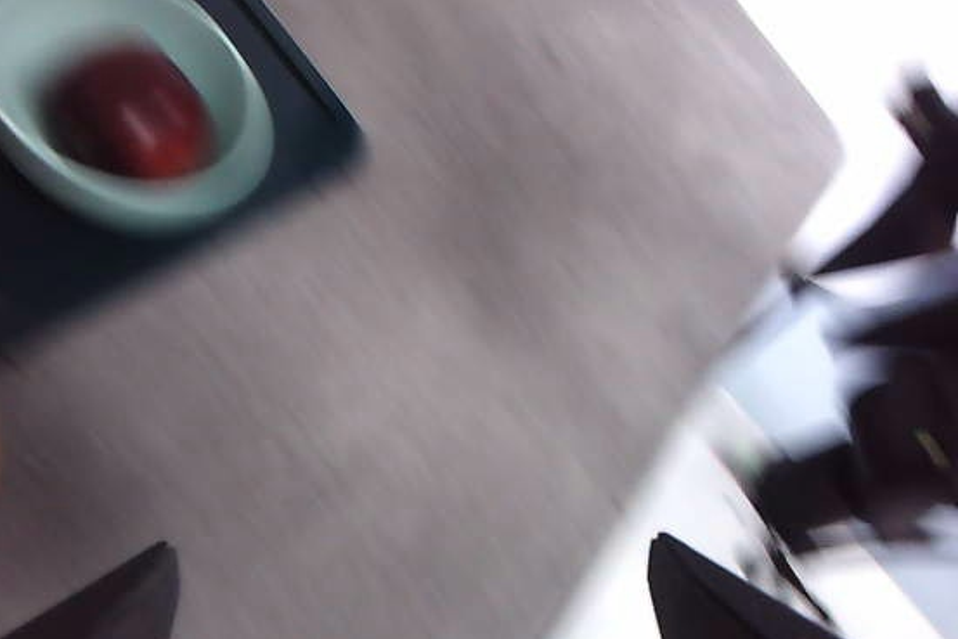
<question>What's the remaining forward stroke to the bowl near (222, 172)? [millimeters] Roughly is fine.</question>
<answer>265</answer>
<question>What's the horizontal offset of the bowl from the tool tip in this view? [millimeters] Roughly is fine.</question>
<answer>90 to the left</answer>
<question>What depth does the camera see the plum at? [millimeters] Roughly is fine.</question>
<answer>341</answer>
<question>To point the jaws dead-on at the plum, how much should they move horizontally and vertically in the gripper frame? [millimeters] Roughly is fine.</question>
<answer>124 to the left and 55 up</answer>
<question>How much up-down offset separates the bowl from the TCP's approach line in the tool frame? [millimeters] Roughly is fine.</question>
<answer>30 up</answer>
